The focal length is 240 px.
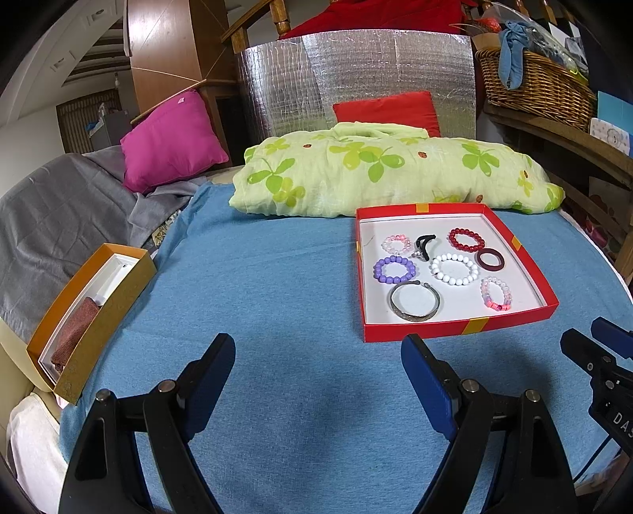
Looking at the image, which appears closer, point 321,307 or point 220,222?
point 321,307

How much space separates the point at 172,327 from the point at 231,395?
0.164m

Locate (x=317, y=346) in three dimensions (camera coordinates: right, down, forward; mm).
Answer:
(1, 83, 261)

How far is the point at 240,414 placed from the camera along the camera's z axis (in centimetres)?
21.0

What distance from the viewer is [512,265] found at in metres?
0.284

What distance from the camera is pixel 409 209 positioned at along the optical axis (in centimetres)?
41.9

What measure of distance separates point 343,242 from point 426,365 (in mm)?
334

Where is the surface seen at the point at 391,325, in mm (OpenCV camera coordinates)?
(74, 53, 229)

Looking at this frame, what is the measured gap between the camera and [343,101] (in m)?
0.834

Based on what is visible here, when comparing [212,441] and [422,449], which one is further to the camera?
[212,441]

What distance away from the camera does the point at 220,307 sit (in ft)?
1.106

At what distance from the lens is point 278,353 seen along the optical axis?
261 mm

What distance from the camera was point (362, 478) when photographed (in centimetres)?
14.9

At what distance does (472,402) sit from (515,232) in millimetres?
460

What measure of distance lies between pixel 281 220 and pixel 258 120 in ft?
2.376

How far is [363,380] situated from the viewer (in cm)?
22.1

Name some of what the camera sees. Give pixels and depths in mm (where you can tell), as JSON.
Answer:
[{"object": "red tray", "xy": [463, 330], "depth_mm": 224}, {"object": "blue cloth", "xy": [277, 277], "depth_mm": 367}, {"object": "magenta cushion", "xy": [170, 138], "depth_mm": 616}, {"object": "green flowered quilt", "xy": [396, 170], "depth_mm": 416}, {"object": "gold box", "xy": [91, 312]}]

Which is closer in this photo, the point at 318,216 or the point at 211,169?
the point at 318,216
